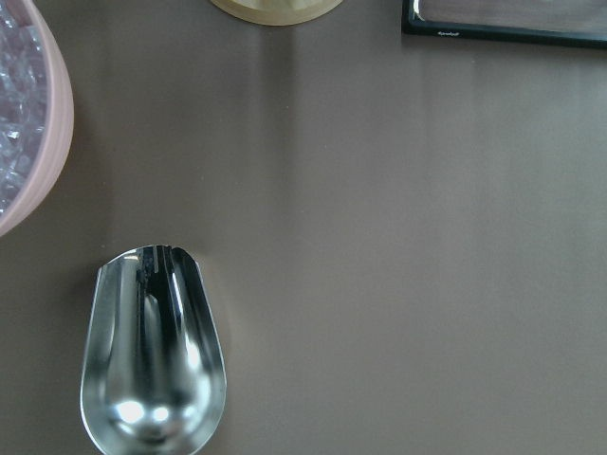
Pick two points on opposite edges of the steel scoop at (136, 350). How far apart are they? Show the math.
Real span ≈ 9.0 cm
Edge pixels: (84, 350), (221, 350)
Apparent span = 221 − 84 = 137 px
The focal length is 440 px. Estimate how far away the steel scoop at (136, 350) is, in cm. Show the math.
Depth = focal length × real span / apparent span = 440 × 9.0 / 137 = 28.9 cm
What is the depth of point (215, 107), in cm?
32.2
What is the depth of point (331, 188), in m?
0.330
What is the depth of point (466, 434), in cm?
34.2
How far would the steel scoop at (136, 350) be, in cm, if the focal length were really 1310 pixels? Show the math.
Depth = focal length × real span / apparent span = 1310 × 9.0 / 137 = 86.1 cm
